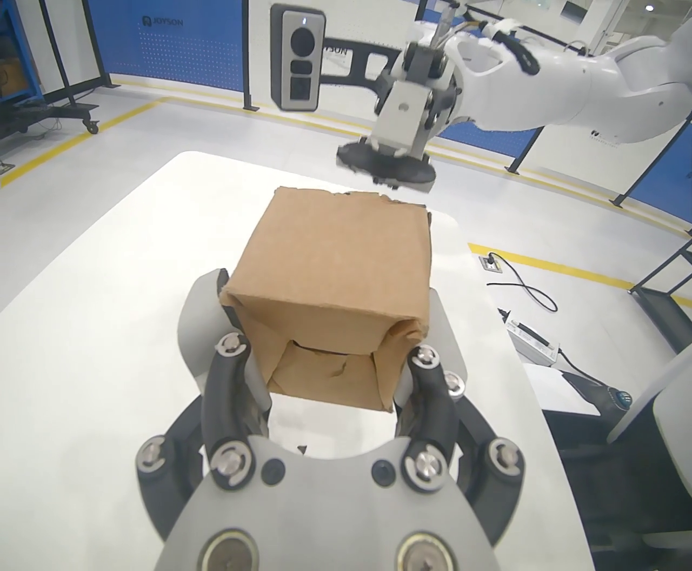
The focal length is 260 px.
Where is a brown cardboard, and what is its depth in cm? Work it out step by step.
Position in the image: (327, 286)
Endpoints: (230, 278), (429, 310)
Span in pixels = sqrt((429 - 230)^2 + (310 - 278)^2) = 202 px
Actual span: about 6.9 cm
Distance from the camera = focal length * actual span / span in pixels = 260 * 6.9 / 202 = 8.9 cm
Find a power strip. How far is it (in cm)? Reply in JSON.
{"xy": [530, 344], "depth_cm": 108.5}
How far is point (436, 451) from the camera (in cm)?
6.0
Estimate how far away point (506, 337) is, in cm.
36.4
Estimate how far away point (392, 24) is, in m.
2.032
